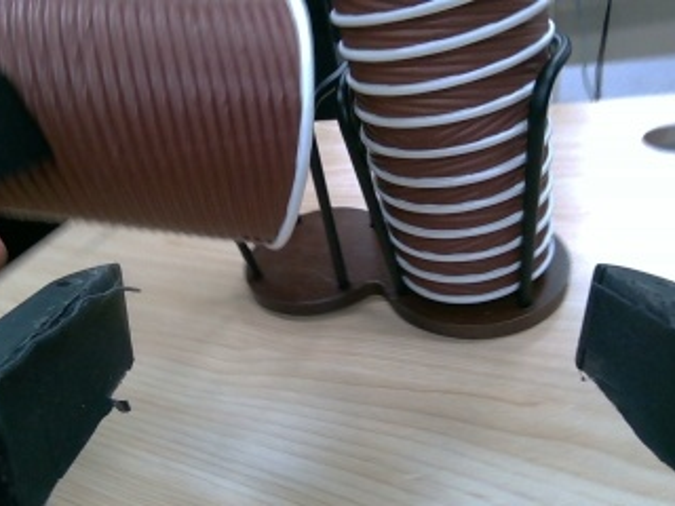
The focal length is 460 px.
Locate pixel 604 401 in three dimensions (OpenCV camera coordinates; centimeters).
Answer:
(11.5, 6.4, 20.3)

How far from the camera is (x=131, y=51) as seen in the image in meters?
0.117

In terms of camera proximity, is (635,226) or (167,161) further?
(635,226)

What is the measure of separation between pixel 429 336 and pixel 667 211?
17.4cm

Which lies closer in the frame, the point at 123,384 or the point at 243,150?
the point at 243,150

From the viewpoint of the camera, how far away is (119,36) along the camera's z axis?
116 millimetres

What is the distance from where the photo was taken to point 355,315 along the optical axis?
0.278m

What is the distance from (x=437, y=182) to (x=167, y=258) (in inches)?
10.40

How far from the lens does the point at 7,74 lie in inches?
4.33

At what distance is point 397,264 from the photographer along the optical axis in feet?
0.840

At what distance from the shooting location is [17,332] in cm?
6.1

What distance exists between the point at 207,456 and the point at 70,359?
0.588 ft

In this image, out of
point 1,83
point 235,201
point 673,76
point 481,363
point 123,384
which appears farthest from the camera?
point 673,76

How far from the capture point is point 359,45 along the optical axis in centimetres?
18.4

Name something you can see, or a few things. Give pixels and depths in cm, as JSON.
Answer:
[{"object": "held cup", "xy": [100, 106], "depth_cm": 11.7}]

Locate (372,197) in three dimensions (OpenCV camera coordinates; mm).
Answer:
(17, -28, 230)

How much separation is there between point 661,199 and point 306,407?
0.852ft

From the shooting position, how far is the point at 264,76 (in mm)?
123
